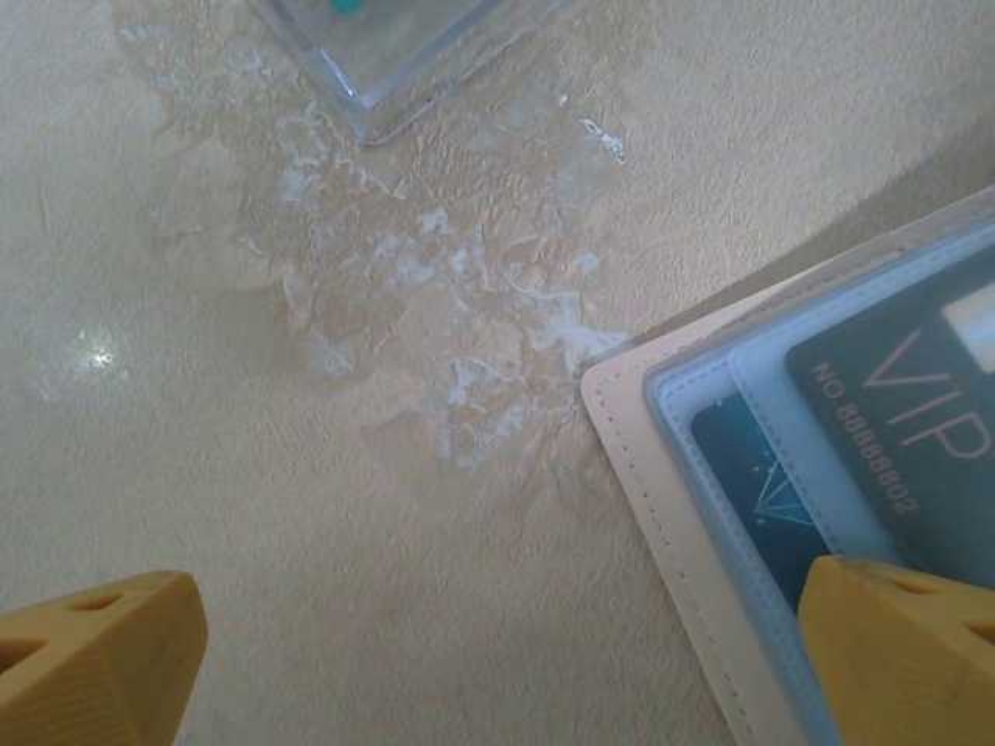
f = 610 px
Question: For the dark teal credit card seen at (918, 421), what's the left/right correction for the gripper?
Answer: Right by 6.2 centimetres.

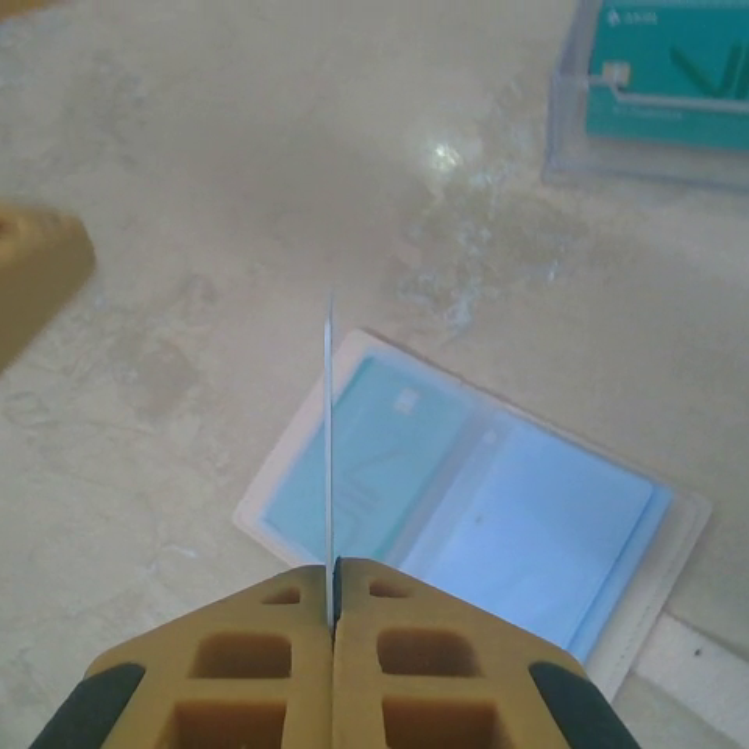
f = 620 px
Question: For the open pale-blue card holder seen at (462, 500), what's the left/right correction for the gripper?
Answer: Right by 4.9 centimetres.

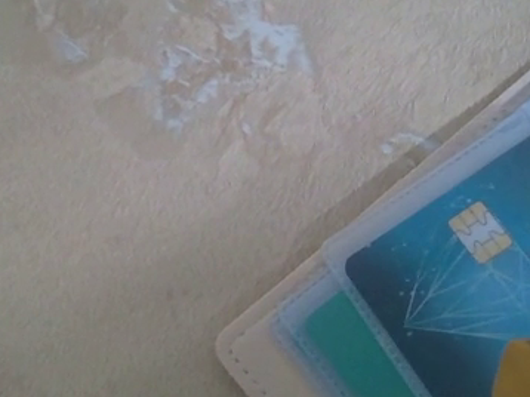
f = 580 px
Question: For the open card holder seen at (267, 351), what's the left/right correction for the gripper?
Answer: Right by 1.5 centimetres.

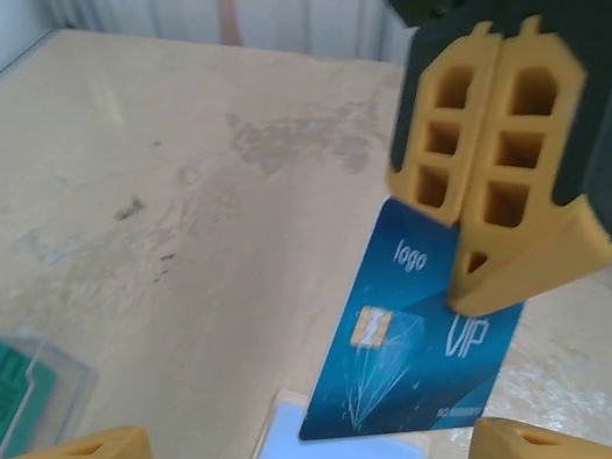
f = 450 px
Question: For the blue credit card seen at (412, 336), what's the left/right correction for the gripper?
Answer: Right by 2.5 centimetres.

